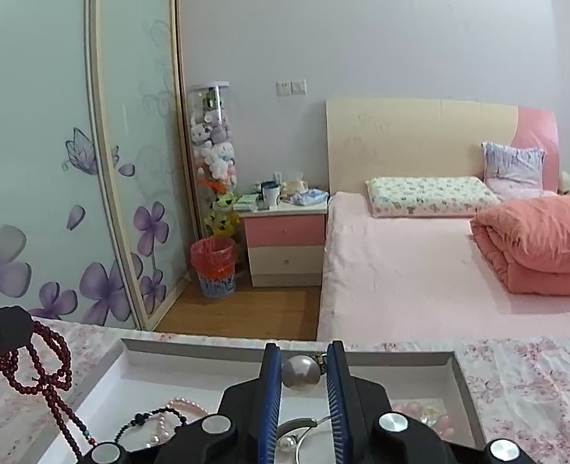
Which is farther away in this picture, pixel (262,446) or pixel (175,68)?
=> Pixel (175,68).
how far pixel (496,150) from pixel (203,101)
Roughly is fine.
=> Approx. 1.7 m.
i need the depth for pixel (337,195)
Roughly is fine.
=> Approx. 2.0 m.
